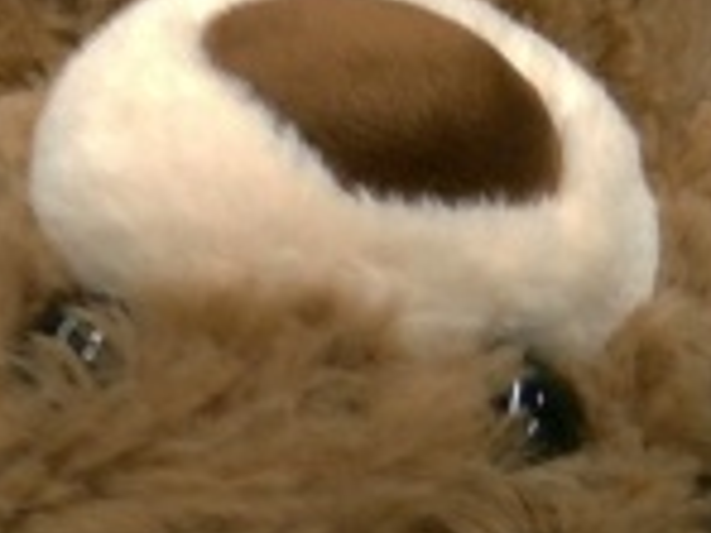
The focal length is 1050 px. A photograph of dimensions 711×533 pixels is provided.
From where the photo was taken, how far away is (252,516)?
8.2 cm

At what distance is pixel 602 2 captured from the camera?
143 millimetres

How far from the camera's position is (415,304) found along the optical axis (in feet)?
0.296

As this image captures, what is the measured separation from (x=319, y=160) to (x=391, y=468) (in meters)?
0.035

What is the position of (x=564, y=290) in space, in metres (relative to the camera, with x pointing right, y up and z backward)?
(0.017, -0.002, -0.093)

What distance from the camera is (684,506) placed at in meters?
0.092

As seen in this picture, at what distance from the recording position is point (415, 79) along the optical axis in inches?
3.73

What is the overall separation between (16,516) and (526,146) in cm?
5.4

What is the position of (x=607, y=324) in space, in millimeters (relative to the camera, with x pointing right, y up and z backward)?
(22, -5, -96)

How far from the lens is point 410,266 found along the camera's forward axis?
0.091m

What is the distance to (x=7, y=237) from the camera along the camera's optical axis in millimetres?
94

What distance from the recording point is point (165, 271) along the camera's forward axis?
0.290 ft

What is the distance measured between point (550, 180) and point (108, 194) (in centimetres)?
4.0

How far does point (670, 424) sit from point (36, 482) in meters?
0.055

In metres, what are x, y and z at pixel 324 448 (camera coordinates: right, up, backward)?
(-0.003, -0.015, -0.085)

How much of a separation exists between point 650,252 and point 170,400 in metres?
0.046

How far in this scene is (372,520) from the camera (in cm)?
8.3
